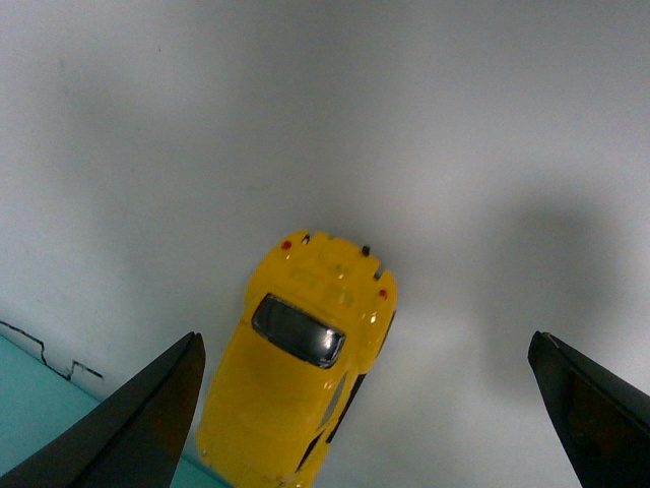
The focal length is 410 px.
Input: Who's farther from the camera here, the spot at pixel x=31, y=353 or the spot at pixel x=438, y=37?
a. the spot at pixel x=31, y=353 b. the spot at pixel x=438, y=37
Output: a. the spot at pixel x=31, y=353
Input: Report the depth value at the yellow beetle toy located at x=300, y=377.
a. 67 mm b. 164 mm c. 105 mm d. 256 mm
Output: c. 105 mm
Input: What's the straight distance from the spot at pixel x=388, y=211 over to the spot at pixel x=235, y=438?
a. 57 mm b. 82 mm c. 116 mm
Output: b. 82 mm
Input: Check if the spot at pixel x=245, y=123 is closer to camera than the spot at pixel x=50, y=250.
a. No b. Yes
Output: b. Yes
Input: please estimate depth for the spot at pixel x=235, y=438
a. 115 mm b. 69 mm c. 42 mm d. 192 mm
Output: a. 115 mm
